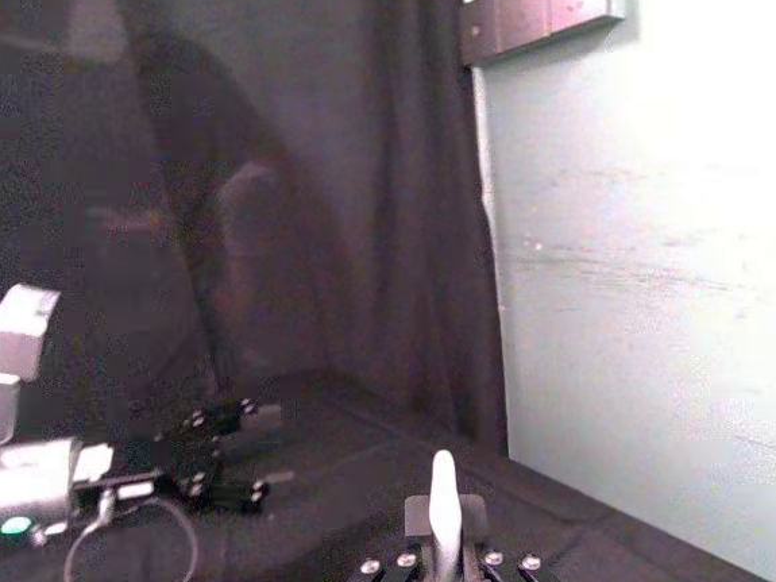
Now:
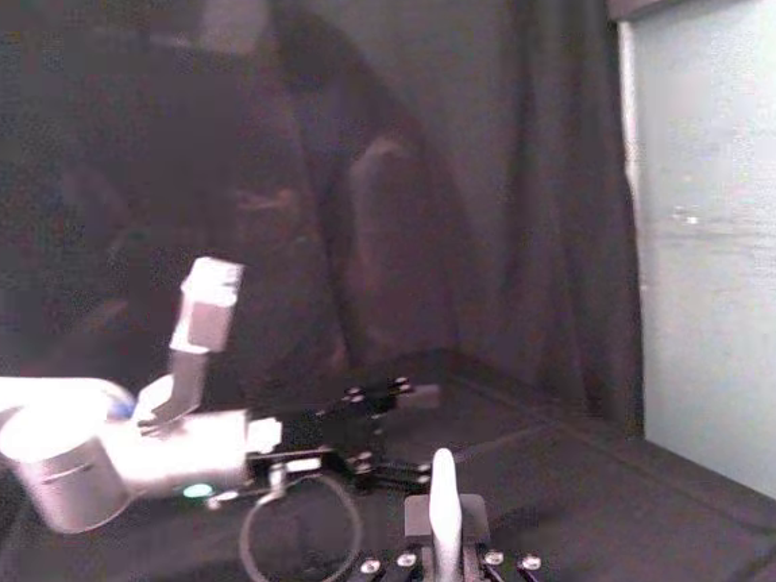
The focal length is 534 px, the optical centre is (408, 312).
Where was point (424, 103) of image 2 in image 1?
[292, 129]
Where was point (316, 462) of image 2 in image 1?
[149, 487]
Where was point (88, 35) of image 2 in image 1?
out of view
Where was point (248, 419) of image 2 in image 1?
[79, 447]
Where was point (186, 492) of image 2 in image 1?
[4, 528]
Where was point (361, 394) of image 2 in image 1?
[202, 417]
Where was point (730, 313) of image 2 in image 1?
[572, 331]
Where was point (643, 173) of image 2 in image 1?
[496, 203]
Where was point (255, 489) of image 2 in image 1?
[86, 519]
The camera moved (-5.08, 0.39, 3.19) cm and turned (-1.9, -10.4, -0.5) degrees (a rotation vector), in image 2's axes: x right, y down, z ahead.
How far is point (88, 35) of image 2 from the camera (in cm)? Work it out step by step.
Same point in image 1: out of view, so can't triangulate
Estimated depth ≈ 66.6 cm
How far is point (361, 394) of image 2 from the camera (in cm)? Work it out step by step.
Same point in image 1: (202, 417)
Lens distortion: small
With the camera's turn undone = (202, 417) rotated by (1.9, 10.4, 0.5) degrees = (307, 393)
Parallax in x = 307 − 361 = -54 px
Pixels from centre = 307 − 408 = -101 px
Depth = (focal length × move right − pixels from centre × move ahead) ÷ parallax = (534 × (-5.08) − (-101) × 3.19) ÷ (-54) = (-2712.72 − (-322.19)) ÷ (-54) = -2390.53 ÷ (-54) = 44.3 cm
